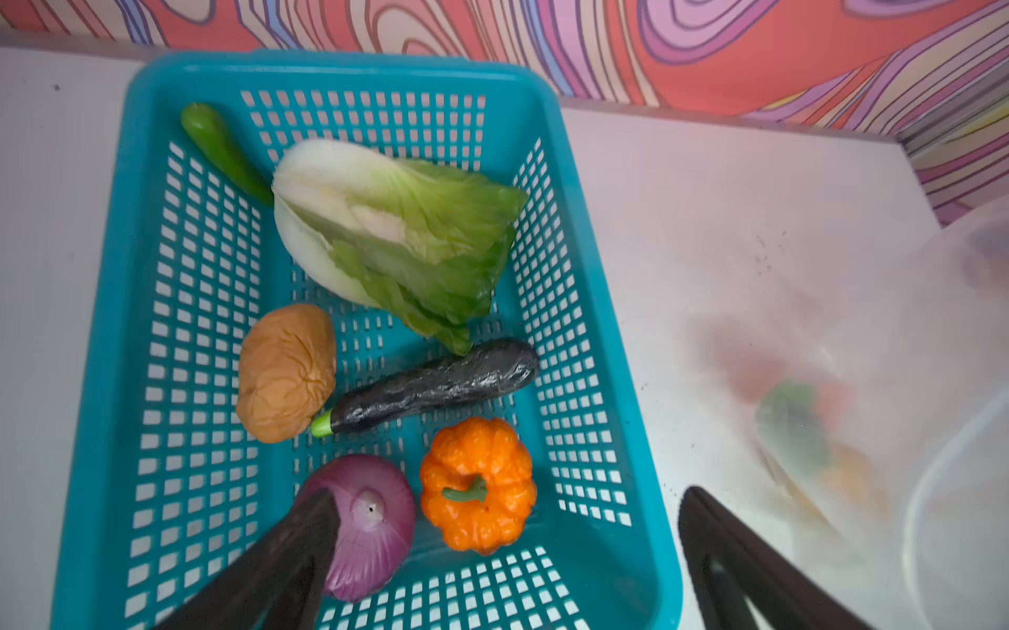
How broad is the orange pumpkin at (478, 500)?
71 millimeters
Guess the length of the dark eggplant at (453, 381).
162 millimeters
how wide would u say the green vegetable at (397, 230) is
101 millimeters
What's the end-to-end length of the green vegetable at (397, 230)?
163 millimeters
Measure the straight-line distance from the tan potato at (289, 348) to the green vegetable at (397, 230).
96 millimeters
From the camera's point of view, is the dark eggplant at (453, 381) or the tan potato at (289, 348) farther away?
the dark eggplant
